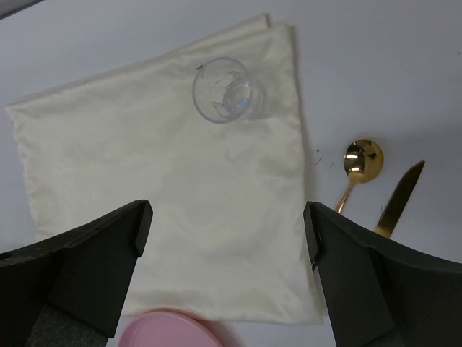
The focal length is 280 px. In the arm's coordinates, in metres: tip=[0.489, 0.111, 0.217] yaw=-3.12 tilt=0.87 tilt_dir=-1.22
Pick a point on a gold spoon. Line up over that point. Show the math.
Gold spoon: at (363, 158)
Going straight down, the gripper lands at: (292, 179)
Gap right in the image ≈ 0.073 m
Gap up in the image ≈ 0.023 m
Image right, in the arm's axes = (cos(yaw), sin(yaw)) = (cos(-3.12), sin(-3.12)) = (-1.000, -0.022)
Image up, in the arm's axes = (-sin(yaw), cos(yaw)) = (0.022, -1.000)
Move = gap right × image right + gap up × image up = 0.073 × (-1.000, -0.022) + 0.023 × (0.022, -1.000) = (-0.072, -0.025) m
Goal = tip + move = (0.489, 0.111) + (-0.072, -0.025) = (0.417, 0.086) m
Distance to move = √((-0.072)² + (-0.025)²) = 0.076 m
Lined up before moving (within 0.02 m)? 0.076 ≥ 0.02, so no
